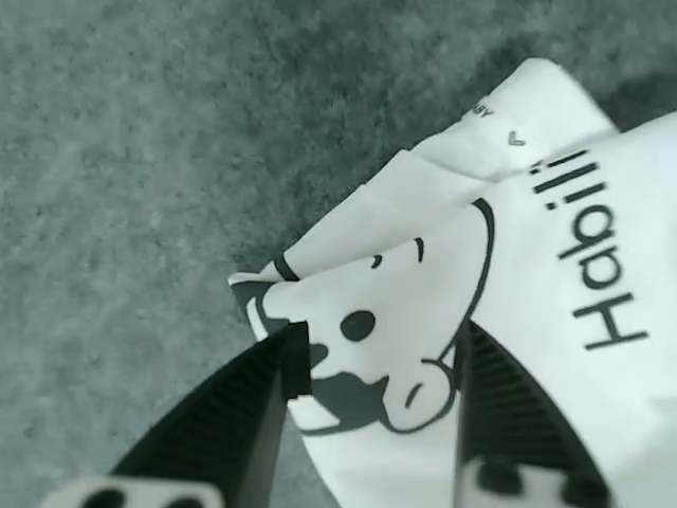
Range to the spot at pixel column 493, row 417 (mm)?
85 millimeters
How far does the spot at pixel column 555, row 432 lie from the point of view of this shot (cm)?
8.1 centimeters
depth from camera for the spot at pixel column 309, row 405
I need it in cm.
16.4 centimeters
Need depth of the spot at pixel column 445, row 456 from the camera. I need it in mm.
163 millimeters
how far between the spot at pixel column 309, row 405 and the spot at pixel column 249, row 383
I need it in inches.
2.5 inches
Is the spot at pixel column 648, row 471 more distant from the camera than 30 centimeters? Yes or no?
no
